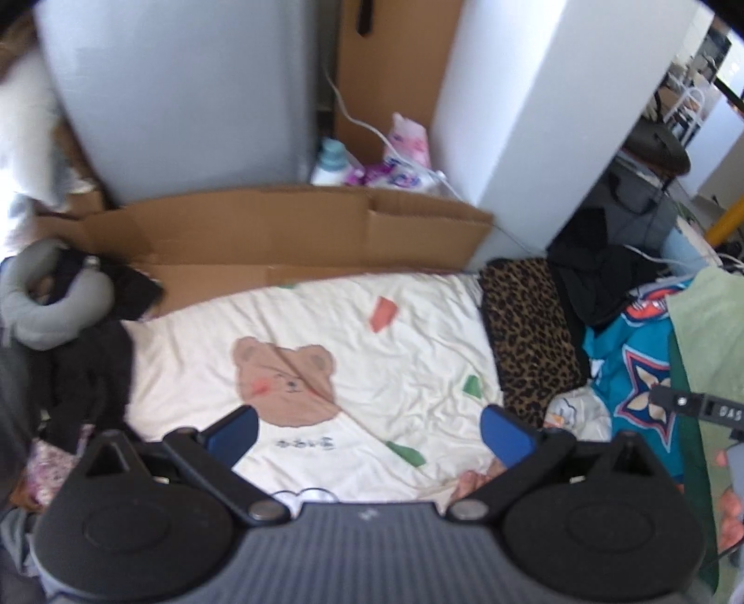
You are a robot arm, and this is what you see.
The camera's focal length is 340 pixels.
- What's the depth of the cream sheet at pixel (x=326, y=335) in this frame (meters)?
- Around 0.73 m.
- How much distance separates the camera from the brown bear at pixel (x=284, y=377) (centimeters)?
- Estimated at 68 cm.
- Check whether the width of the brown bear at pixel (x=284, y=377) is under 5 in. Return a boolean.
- false
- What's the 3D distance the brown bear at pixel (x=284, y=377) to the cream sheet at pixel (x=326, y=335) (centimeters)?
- approx 13 cm
